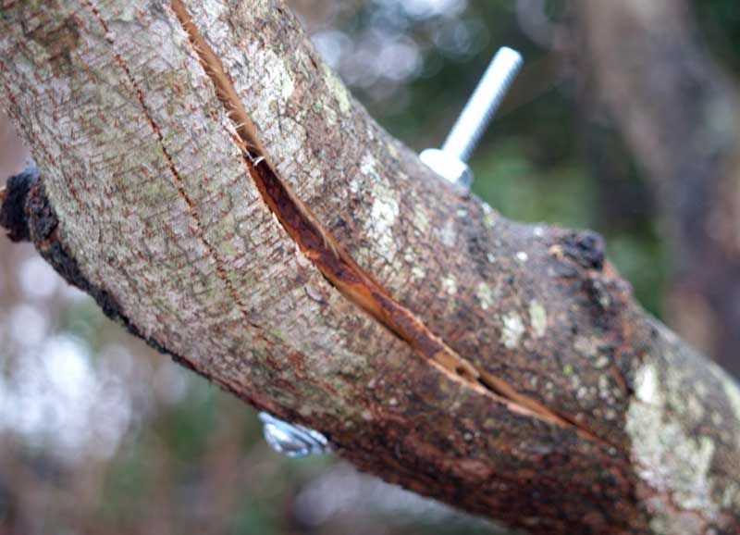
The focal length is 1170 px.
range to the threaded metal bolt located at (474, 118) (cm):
37.2
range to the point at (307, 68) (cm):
28.4
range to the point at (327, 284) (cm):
29.3
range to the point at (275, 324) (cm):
29.0
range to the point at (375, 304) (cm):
30.4
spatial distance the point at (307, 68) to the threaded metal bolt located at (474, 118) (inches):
4.0
